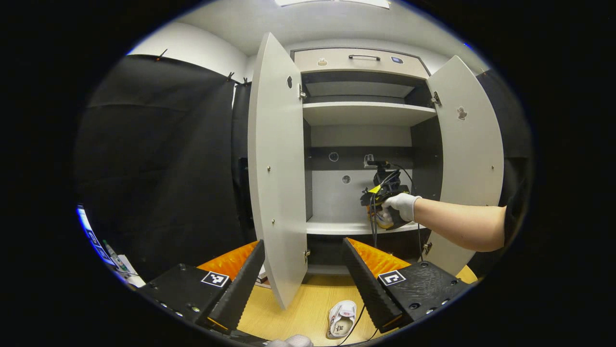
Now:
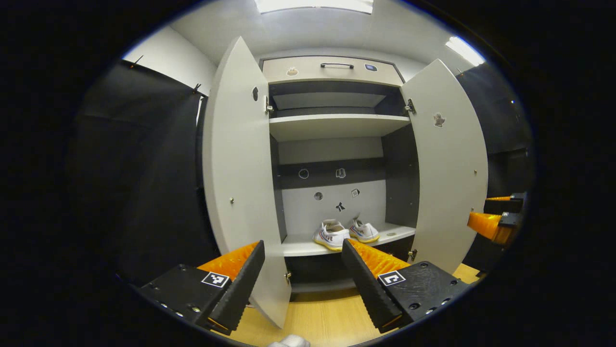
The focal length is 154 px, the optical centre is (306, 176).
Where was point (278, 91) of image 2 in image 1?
[310, 80]
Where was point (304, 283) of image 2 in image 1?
[320, 264]
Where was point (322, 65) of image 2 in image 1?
[350, 57]
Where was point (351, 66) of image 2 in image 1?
[378, 58]
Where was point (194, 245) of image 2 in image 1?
[226, 221]
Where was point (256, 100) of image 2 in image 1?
[291, 87]
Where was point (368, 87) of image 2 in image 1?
[396, 78]
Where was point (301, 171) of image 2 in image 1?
[332, 154]
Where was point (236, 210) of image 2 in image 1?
[269, 178]
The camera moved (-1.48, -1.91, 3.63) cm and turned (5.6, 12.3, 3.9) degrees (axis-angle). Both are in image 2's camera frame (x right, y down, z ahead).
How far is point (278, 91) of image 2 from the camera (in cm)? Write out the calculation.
Match in image 1: (310, 80)
Lens distortion: too large to triangulate
Depth ~ 43.9 cm
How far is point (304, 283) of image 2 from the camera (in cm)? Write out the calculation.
Match in image 1: (320, 264)
Lens distortion: too large to triangulate
Depth ~ 42.9 cm
